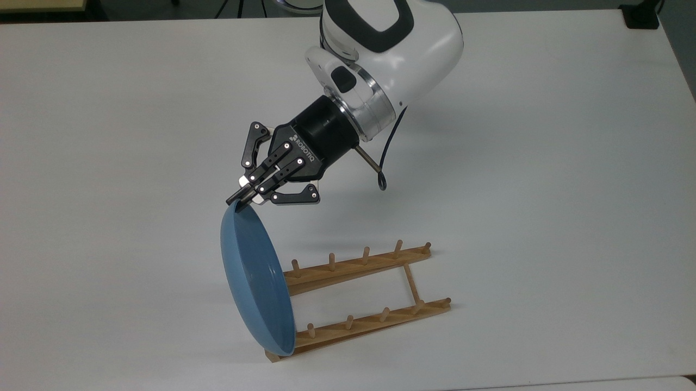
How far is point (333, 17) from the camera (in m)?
0.578
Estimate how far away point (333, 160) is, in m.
0.597
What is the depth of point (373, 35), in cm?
56.5
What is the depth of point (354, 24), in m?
0.567
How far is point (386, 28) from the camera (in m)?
0.561
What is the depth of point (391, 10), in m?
0.561
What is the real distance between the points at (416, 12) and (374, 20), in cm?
6.0
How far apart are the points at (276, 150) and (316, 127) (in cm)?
5.8
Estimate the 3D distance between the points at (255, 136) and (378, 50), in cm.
18.0
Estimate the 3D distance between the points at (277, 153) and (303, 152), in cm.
3.2
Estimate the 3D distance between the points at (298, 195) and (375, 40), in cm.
20.5
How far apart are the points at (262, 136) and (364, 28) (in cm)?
17.7
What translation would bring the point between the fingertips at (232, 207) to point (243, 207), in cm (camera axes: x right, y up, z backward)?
1.5, 0.0, 0.7
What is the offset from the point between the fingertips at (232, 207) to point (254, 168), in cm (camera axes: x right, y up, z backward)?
2.7, 4.8, 0.1
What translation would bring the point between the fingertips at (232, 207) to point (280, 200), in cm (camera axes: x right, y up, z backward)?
6.1, 0.9, 1.0
